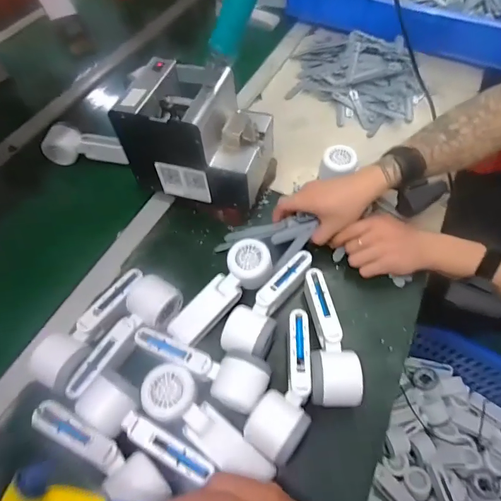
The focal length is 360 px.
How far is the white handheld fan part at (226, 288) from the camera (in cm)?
48.2
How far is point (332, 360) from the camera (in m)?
0.42
